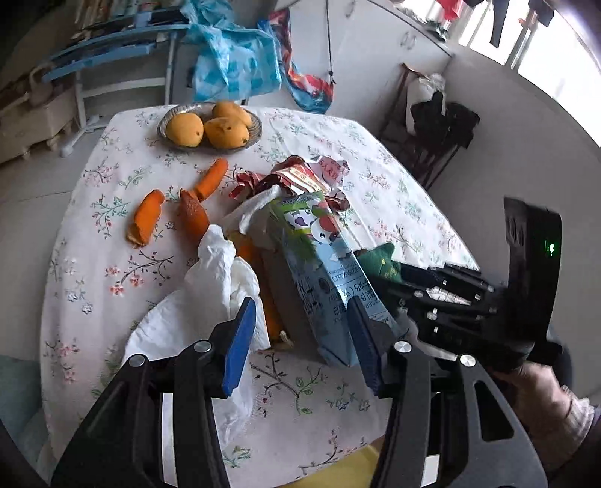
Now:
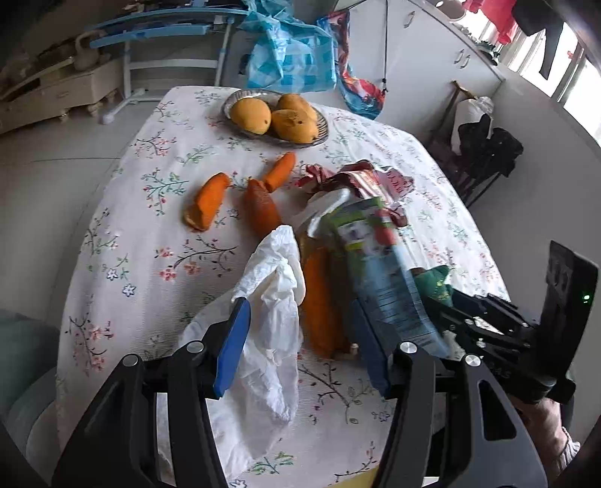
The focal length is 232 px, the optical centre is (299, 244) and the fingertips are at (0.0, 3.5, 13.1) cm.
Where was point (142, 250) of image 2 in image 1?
[95, 271]
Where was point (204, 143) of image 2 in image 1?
[144, 164]
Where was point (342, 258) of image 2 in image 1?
[276, 251]
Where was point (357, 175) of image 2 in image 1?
[287, 172]
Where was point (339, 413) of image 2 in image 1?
[289, 404]
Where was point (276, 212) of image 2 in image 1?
[206, 218]
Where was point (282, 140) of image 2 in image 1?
[215, 148]
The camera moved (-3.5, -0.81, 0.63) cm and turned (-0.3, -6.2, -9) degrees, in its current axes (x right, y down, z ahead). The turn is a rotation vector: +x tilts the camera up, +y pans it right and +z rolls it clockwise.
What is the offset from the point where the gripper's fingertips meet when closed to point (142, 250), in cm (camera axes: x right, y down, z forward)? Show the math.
Match in image 1: (95, 271)
Lens distortion: too large to triangulate
Depth by eye: about 13.8 cm
Right of the camera: about -11.2 cm
Down from the camera: about 0.5 cm
From the fingertips = (right, down, depth) - fingertips = (-11.2, 0.5, 13.8) - (0.0, 3.5, 13.1) = (-11.2, -3.0, 0.7) cm
If I closed now, would that point be between the fingertips? no
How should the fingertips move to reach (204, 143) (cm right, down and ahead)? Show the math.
Match in image 1: (144, 164)
Lens distortion: too large to triangulate
Depth by eye: about 22.1 cm
Right of the camera: about -10.3 cm
Down from the camera: about -10.9 cm
From the fingertips = (right, down, depth) - fingertips = (-10.3, -10.9, 22.1) - (0.0, 3.5, 13.1) = (-10.3, -14.4, 9.0) cm
If I closed now, would that point be between the fingertips? no
